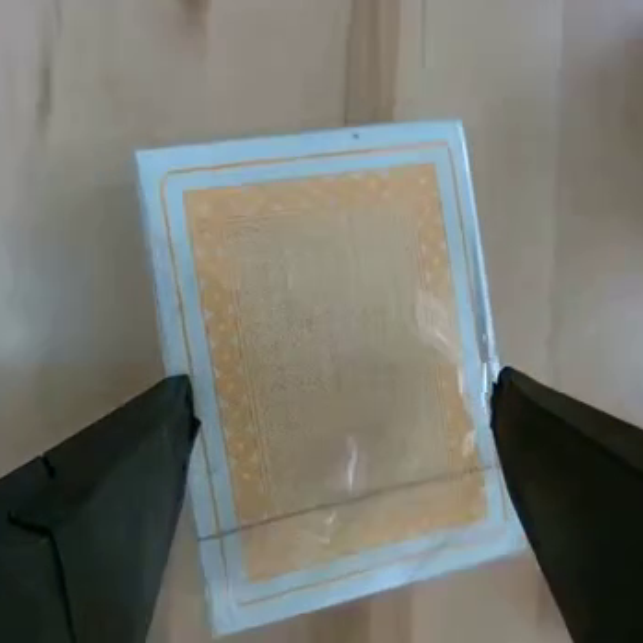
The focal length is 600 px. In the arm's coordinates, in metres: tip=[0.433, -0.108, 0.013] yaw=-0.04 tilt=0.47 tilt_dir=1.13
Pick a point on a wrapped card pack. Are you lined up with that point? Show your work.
Wrapped card pack: pixel (328, 349)
Going straight down, the gripper lands at: (339, 404)
Error right in the picture ~ -0.002 m
Error up in the picture ~ 0.011 m
Picture right, in the arm's axes = (cos(yaw), sin(yaw)) = (cos(-0.04), sin(-0.04)) = (0.999, -0.040)
Picture up, in the arm's axes = (-sin(yaw), cos(yaw)) = (0.040, 0.999)
Move = error right * picture right + error up * picture up = -0.002 * (0.999, -0.040) + 0.011 * (0.040, 0.999) = (-0.002, 0.011) m
Goal = tip + move = (0.433, -0.108) + (-0.002, 0.011) = (0.431, -0.097) m
Distance to move = sqrt((-0.002)**2 + 0.011**2) = 0.011 m
Lined up (within 0.02 m)? 0.011 < 0.02, so yes
